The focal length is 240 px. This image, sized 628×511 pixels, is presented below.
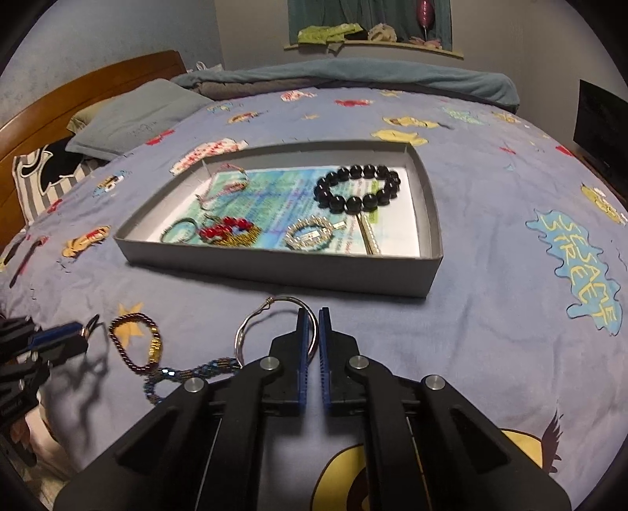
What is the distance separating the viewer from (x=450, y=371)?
9.7cm

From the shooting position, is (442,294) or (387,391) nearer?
(387,391)

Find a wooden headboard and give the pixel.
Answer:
[78, 94]

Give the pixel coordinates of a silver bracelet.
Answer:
(310, 235)

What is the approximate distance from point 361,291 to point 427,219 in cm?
7.4

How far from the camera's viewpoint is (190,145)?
49.7cm

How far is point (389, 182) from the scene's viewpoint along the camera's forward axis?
215 mm

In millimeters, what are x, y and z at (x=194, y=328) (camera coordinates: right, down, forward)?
(-78, 48, 145)

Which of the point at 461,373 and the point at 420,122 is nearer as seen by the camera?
the point at 461,373

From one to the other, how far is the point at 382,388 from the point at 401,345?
0.181ft

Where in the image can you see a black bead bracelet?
(356,189)

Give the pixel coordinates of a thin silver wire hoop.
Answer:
(238,337)

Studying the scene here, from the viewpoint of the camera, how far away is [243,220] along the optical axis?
0.718 feet

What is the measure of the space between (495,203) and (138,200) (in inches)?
20.14

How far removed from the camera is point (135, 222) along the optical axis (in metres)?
0.222

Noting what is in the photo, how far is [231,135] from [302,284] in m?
0.491

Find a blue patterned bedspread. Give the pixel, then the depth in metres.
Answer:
[491,314], 0.116 metres

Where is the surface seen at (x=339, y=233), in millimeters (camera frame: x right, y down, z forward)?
(24, -20, 194)

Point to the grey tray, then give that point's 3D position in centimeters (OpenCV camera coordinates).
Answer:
(275, 271), at (-2.2, 0.8, 15.0)

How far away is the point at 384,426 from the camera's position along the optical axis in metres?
0.051

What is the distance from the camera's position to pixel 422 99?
0.657m

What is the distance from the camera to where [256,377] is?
0.072 meters

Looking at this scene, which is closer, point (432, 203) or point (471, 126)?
point (432, 203)
